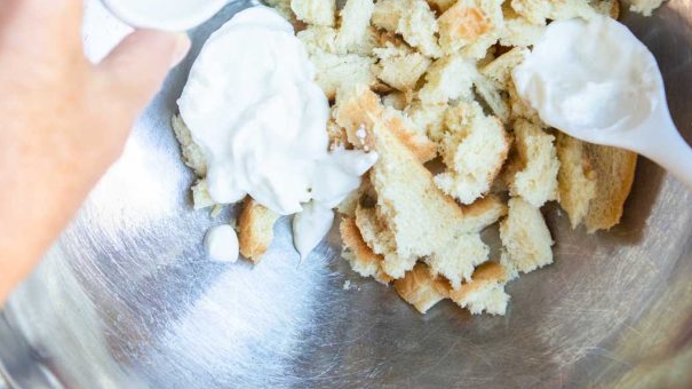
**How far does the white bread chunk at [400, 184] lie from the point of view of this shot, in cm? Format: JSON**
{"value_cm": 48.2}

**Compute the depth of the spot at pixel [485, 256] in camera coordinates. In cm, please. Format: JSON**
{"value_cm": 49.4}

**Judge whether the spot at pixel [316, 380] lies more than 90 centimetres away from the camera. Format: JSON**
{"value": false}

